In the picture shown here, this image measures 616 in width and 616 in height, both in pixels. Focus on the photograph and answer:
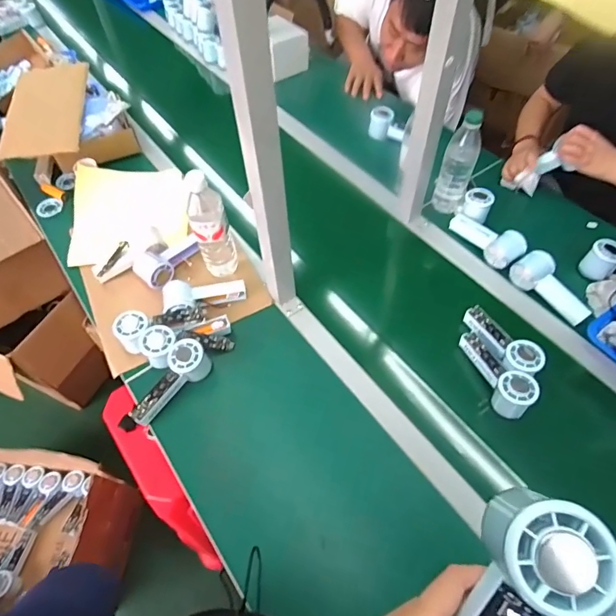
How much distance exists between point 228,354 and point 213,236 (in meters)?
0.208

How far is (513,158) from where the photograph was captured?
954mm

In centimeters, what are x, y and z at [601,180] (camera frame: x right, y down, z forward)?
(63.9, -27.8, 92.3)

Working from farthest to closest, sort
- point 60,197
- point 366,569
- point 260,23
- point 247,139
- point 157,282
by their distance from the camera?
point 60,197 > point 157,282 > point 366,569 > point 247,139 > point 260,23

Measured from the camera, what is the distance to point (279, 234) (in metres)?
0.657

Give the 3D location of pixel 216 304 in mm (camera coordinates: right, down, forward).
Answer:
(-170, -7, 792)

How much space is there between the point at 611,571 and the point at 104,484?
1121 millimetres

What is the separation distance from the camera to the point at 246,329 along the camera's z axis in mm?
762

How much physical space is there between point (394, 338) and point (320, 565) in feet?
2.190

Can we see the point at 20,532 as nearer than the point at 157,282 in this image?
No

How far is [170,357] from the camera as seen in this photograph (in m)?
0.690

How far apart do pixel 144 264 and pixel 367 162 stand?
605 millimetres

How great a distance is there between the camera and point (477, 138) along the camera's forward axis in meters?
0.784

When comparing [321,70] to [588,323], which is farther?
[321,70]

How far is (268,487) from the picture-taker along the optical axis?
0.681 meters

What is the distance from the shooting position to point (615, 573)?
0.724ft

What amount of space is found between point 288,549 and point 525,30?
1.954 meters

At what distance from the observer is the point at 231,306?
799 millimetres

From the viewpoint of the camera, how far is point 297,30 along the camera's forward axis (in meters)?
1.173

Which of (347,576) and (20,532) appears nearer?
(347,576)

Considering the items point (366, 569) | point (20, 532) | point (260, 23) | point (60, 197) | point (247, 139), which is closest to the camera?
point (260, 23)

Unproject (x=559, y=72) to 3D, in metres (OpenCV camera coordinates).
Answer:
(0.605, -0.566, 1.020)

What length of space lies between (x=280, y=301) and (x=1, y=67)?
45.35 inches
